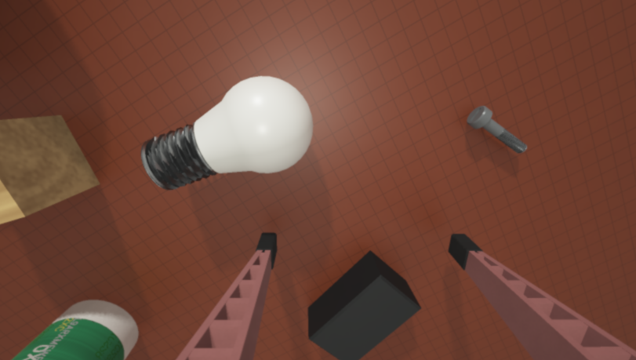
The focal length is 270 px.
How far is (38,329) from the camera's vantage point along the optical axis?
0.18 m

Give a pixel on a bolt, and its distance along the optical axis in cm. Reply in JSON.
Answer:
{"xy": [492, 128], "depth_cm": 14.5}

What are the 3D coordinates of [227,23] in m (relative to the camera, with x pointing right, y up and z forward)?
(-0.043, 0.075, 0.132)

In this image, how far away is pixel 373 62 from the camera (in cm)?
14.0

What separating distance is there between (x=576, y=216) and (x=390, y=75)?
15.0 centimetres

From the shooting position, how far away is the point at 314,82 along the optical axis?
5.57 inches

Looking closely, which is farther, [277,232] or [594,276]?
[594,276]

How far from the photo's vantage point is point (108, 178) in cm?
15.1

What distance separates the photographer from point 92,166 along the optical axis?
149mm

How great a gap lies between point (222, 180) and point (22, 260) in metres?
0.13

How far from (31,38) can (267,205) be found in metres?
0.14

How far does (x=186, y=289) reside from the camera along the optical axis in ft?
0.57

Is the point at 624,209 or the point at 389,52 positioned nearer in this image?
the point at 389,52

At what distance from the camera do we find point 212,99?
141 mm

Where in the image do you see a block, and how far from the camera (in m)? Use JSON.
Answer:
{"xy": [361, 310], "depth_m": 0.152}

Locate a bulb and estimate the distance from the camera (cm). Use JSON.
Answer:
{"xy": [234, 136], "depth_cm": 10.8}

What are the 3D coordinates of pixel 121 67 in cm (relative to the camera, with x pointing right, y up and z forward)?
(-9.7, 5.5, 13.5)

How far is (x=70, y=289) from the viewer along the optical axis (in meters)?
0.17

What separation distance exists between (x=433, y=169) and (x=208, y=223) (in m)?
0.14

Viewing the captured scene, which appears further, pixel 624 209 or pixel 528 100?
pixel 624 209
